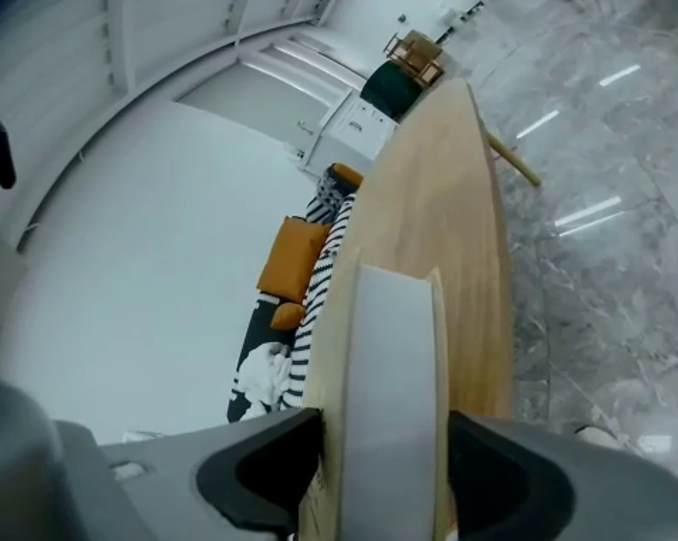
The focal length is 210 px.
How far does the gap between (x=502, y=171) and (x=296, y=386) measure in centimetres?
124.9

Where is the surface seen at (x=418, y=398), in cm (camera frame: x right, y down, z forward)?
(2.9, 4.9, 6.9)

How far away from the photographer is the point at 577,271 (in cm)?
33.1

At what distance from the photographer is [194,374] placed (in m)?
1.150

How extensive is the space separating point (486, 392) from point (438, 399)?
0.080 metres

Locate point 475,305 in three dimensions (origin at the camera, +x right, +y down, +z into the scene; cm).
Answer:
(11.0, 2.7, 15.0)

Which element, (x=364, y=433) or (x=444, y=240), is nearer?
(x=364, y=433)

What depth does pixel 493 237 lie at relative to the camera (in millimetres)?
158

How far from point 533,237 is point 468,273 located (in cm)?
56.3

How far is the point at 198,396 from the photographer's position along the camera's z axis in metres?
1.107

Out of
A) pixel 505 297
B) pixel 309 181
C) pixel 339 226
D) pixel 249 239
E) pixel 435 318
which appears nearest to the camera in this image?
pixel 435 318

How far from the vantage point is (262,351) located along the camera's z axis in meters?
1.024

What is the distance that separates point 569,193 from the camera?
40.5 cm

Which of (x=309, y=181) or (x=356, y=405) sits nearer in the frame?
(x=356, y=405)

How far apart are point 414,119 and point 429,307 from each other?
0.649 metres

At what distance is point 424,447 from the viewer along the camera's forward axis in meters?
0.060

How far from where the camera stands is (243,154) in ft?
5.985

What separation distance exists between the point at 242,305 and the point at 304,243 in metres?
0.597

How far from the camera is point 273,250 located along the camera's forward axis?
141.9 cm

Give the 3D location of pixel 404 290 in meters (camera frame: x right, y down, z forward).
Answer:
(0.028, 0.008, 0.090)

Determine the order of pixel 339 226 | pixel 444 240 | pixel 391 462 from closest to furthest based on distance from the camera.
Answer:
1. pixel 391 462
2. pixel 444 240
3. pixel 339 226

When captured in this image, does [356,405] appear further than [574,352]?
No

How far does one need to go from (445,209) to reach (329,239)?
3.476 feet
